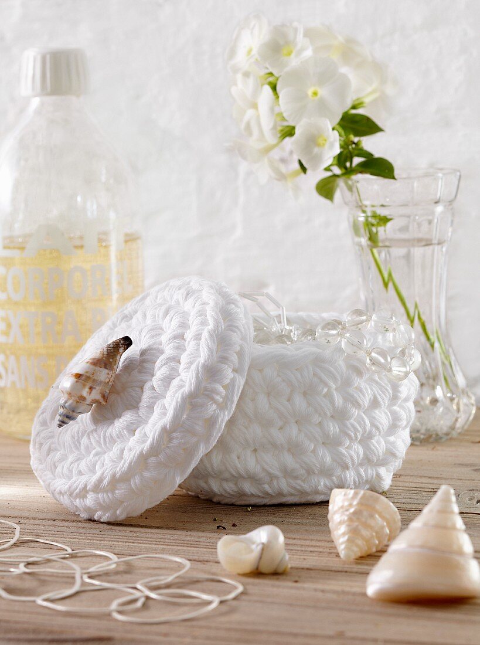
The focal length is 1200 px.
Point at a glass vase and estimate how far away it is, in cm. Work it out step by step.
Position in the image: (413, 281)
Endpoints: (391, 180), (448, 437)
Size in pixels = sqrt((448 - 391)^2 + (437 - 180)^2) = 263 px
Physical size: about 14.4 cm
Depth = focal length * physical size / size in pixels = 1200 * 14.4 / 263 = 65.7 cm
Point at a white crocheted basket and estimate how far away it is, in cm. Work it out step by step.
Position in the image: (306, 428)
Endpoints: (181, 484), (416, 382)
Size in pixels = sqrt((416 - 181)^2 + (484 - 382)^2) = 256 px
Physical size: about 11.5 cm
Depth = focal length * physical size / size in pixels = 1200 * 11.5 / 256 = 53.9 cm
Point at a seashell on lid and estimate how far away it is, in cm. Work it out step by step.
Position in the image: (90, 381)
Endpoints: (57, 424), (127, 336)
Size in pixels = sqrt((127 - 57)^2 + (424 - 336)^2) = 112 px
Physical size: about 5.0 cm
Depth = focal length * physical size / size in pixels = 1200 * 5.0 / 112 = 53.6 cm
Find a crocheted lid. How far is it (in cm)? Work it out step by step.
Position in the image: (148, 401)
Endpoints: (69, 508), (231, 292)
Size in pixels = sqrt((231 - 69)^2 + (508 - 292)^2) = 270 px
Physical size: about 11.8 cm
Depth = focal length * physical size / size in pixels = 1200 * 11.8 / 270 = 52.4 cm
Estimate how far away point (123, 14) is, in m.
0.802
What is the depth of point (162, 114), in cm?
80.6
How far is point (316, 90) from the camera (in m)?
0.607
